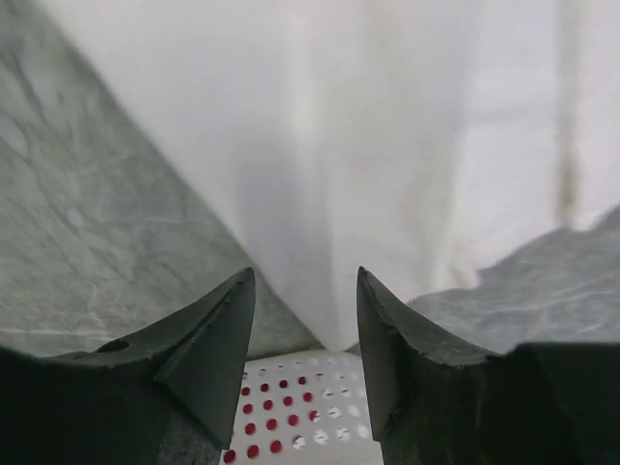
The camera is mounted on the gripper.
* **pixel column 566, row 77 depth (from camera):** 7 in.
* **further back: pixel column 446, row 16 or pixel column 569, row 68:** Pixel column 569, row 68.
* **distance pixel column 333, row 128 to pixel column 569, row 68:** 4 in.
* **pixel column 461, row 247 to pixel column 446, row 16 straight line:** 5 in.
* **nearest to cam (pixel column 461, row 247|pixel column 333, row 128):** Pixel column 333, row 128.
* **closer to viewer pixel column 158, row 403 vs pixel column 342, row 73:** Pixel column 158, row 403.
